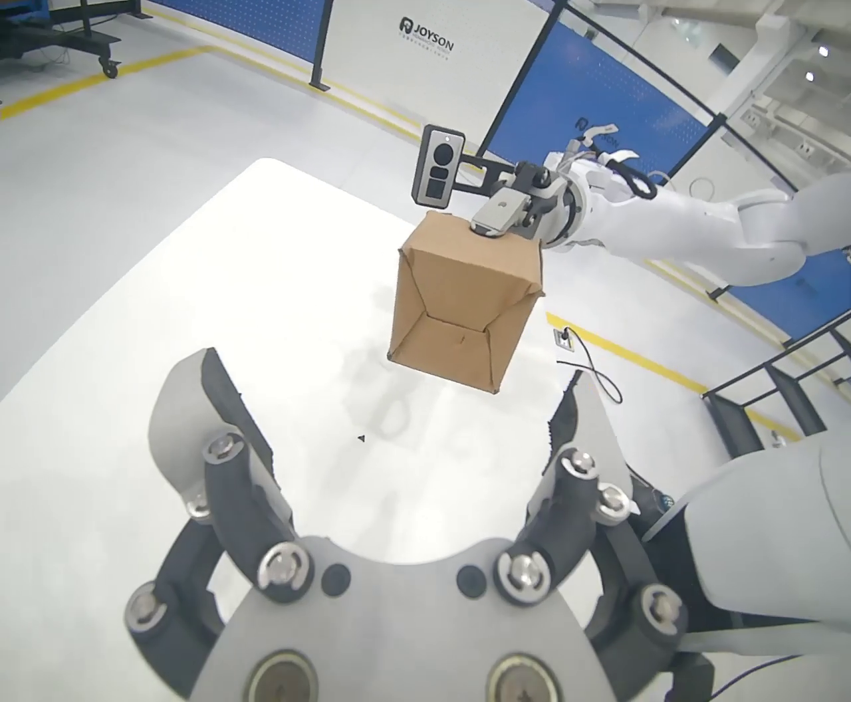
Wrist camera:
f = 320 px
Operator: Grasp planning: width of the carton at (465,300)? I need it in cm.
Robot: Close to 7.5 centimeters.
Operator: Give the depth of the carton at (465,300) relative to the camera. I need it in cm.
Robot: 17.8 centimeters from the camera.
